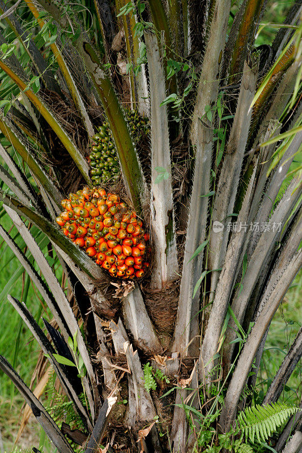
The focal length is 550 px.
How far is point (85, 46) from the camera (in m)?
1.565
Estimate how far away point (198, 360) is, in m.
1.809
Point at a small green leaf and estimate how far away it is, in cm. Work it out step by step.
Position in the image: (199, 282)
Opposite edges: (192, 296), (205, 270)
Apparent span = √((205 − 192)² + (296 − 270)²) = 29 px
Real span ≈ 9.0 cm
Depth = focal length × real span / apparent span = 550 × 9.0 / 29 = 170.7 cm
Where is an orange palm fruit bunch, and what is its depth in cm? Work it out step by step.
Position in the image: (106, 231)
Opposite edges: (69, 193), (144, 272)
Apparent span = √((144 − 69)² + (272 − 193)²) = 109 px
Real span ≈ 35.2 cm
Depth = focal length × real span / apparent span = 550 × 35.2 / 109 = 177.6 cm
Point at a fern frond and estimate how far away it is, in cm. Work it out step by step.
Position in the image: (263, 420)
Opposite edges: (241, 430), (297, 407)
Apparent span = √((297 − 241)² + (430 − 407)²) = 61 px
Real span ≈ 18.9 cm
Depth = focal length × real span / apparent span = 550 × 18.9 / 61 = 170.4 cm
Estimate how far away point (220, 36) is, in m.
1.523
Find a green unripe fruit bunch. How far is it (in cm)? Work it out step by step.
Position in the image: (108, 148)
Opposite edges: (91, 179), (137, 111)
Apparent span = √((137 − 91)² + (179 − 111)²) = 82 px
Real span ≈ 29.1 cm
Depth = focal length × real span / apparent span = 550 × 29.1 / 82 = 195.2 cm
